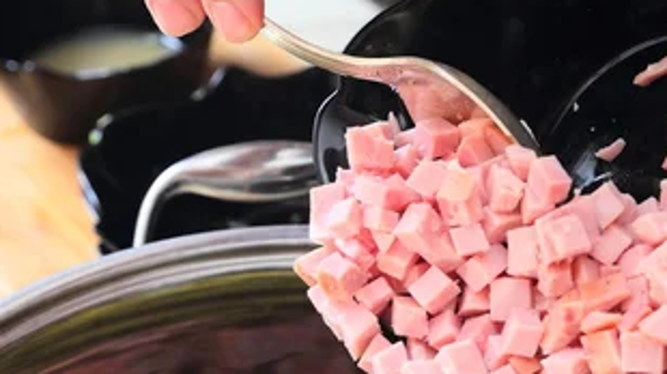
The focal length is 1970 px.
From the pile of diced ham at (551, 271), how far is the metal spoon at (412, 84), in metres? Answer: They're about 0.07 metres apart.
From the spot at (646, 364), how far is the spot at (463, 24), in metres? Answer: They're about 0.11 metres apart.
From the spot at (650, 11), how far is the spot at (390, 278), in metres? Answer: They're about 0.10 metres apart.
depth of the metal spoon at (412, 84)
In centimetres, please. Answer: Roughly 52 centimetres.
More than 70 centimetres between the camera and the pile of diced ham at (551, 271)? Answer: nope
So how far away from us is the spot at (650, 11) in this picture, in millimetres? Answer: Approximately 520 millimetres.
